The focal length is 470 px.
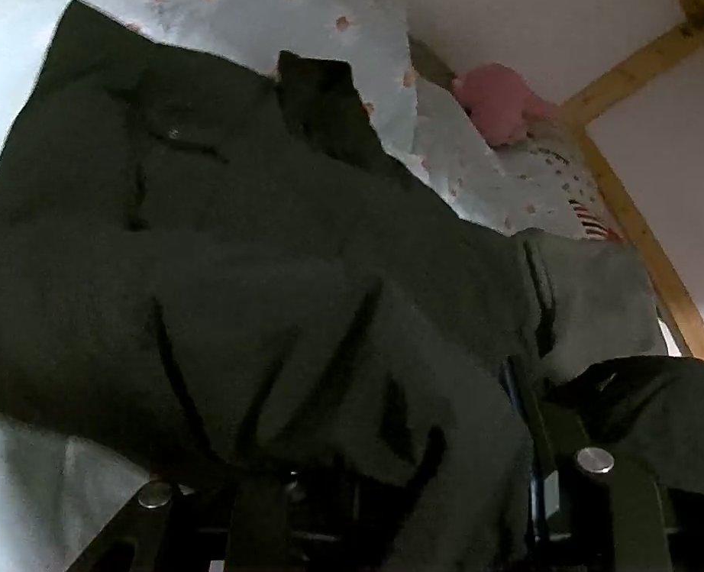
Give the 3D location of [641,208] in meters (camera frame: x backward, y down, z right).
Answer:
(-1.253, -0.246, 0.918)

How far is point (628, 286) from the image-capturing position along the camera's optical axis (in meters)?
0.57

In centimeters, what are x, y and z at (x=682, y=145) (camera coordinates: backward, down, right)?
(-119.1, -47.0, 107.5)

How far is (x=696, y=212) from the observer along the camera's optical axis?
3.642 feet

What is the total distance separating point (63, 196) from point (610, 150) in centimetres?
165.2

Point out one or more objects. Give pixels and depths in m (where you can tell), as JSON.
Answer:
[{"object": "dark green garment", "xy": [211, 243]}, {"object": "pink soft toy", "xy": [502, 102], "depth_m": 1.129}, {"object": "wooden bed post", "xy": [639, 213], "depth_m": 1.251}]

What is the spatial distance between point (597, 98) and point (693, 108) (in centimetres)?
37.7

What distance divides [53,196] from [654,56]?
1.85 metres

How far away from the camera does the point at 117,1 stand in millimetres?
341

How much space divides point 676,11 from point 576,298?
146.9 centimetres

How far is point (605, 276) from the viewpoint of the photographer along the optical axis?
1.927ft

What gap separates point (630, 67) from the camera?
1353mm

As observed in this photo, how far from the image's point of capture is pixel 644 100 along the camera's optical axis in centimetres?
133.5

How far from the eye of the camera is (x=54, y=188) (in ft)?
0.59

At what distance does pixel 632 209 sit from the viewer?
1269 millimetres
